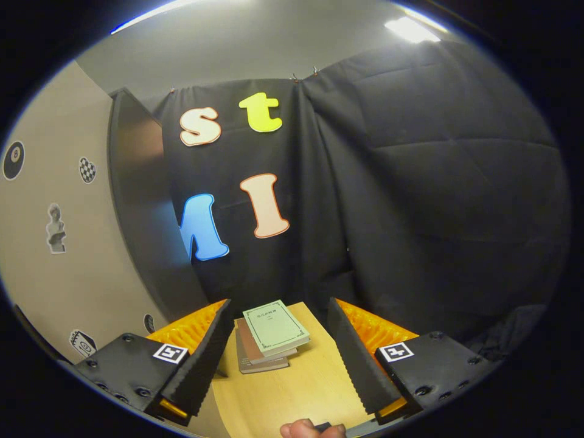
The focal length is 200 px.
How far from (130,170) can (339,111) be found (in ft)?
2.754

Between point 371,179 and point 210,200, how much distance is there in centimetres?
67.7

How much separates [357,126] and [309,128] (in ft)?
0.887

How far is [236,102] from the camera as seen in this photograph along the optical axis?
0.801 meters

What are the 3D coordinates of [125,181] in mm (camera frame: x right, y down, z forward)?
(-305, -82, 251)

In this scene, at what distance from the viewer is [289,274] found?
37.10 inches

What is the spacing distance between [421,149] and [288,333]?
32.57 inches

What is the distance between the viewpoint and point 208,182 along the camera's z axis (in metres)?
0.770

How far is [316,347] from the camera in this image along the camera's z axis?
1.790 feet

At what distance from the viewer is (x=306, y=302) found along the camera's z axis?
98.0cm

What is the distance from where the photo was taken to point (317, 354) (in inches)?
19.99

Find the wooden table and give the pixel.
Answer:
(309, 383)

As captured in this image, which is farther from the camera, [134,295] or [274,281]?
[274,281]

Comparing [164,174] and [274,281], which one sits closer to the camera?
[164,174]

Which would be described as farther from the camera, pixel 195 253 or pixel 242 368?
pixel 195 253

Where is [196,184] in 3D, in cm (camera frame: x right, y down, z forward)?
(-40.6, -17.2, 74.3)

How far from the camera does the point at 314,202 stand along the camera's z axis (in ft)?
2.966

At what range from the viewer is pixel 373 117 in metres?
0.625
